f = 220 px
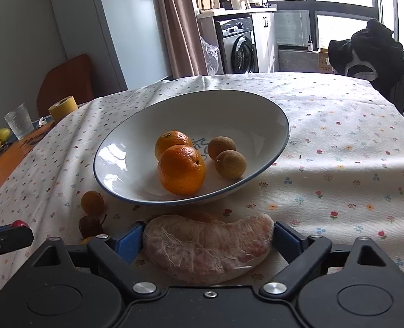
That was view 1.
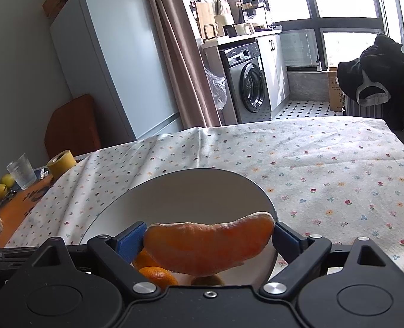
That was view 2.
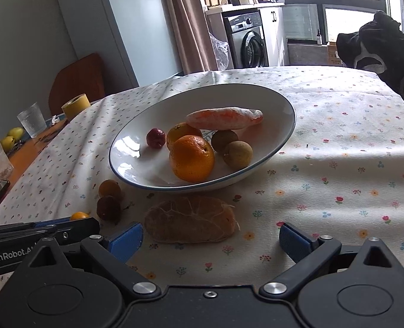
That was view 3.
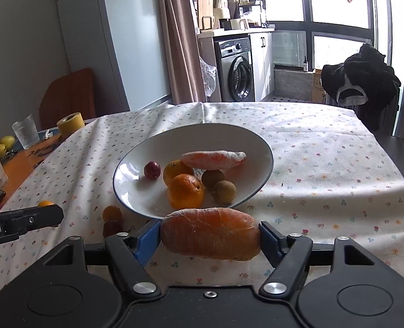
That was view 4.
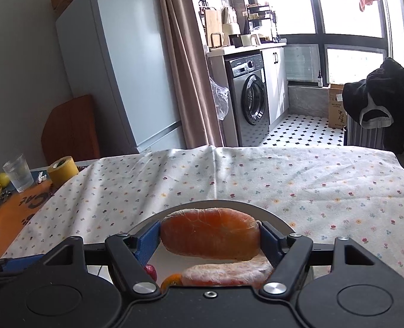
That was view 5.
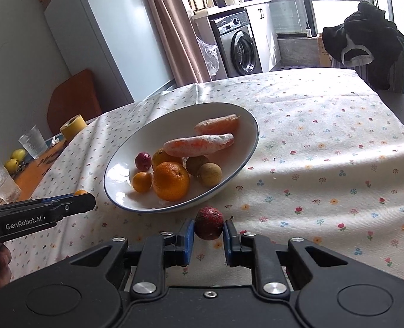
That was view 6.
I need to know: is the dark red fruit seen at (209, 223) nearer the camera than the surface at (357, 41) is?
Yes

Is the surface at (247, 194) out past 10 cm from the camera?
Yes

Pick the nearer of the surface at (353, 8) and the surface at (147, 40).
The surface at (147, 40)

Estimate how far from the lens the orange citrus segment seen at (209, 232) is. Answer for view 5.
12.0 cm

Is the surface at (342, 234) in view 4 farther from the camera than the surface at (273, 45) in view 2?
No

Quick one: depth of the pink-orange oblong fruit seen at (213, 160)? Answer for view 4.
25.3 cm

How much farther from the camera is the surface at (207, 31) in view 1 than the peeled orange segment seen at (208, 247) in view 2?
128.5 cm

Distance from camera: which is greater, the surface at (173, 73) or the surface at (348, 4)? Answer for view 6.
The surface at (348, 4)

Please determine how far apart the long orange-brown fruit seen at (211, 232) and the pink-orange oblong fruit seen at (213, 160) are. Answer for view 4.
14.0 cm

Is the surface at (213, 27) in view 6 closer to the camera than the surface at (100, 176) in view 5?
No

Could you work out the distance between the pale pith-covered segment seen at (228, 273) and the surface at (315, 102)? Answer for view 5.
261.2 cm

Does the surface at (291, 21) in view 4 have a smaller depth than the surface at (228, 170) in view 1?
No

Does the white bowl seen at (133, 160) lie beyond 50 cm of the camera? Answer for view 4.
No

